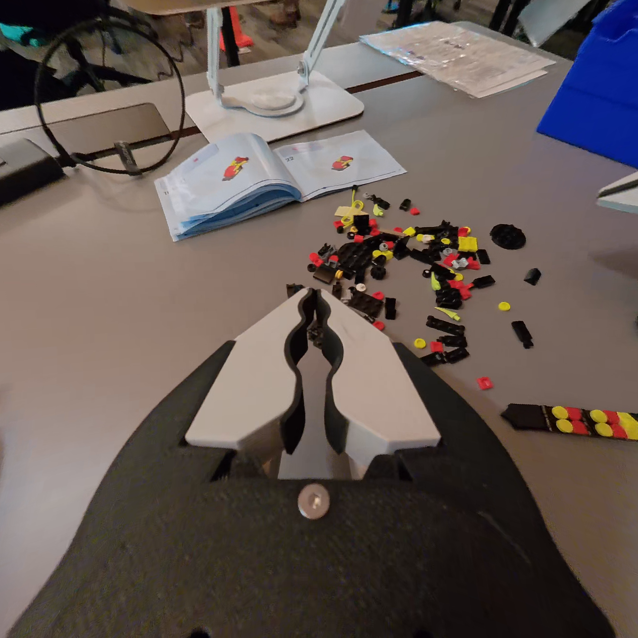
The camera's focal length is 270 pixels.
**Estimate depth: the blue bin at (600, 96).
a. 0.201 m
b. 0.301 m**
b.

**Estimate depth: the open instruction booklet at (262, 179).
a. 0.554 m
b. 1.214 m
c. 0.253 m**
c.

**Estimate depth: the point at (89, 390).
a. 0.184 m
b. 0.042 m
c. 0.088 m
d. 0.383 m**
a.

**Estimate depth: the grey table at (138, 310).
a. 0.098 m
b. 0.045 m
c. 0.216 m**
c.

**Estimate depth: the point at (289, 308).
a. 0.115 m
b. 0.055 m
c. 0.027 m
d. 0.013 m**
a.

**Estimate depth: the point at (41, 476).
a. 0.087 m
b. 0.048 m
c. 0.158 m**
c.

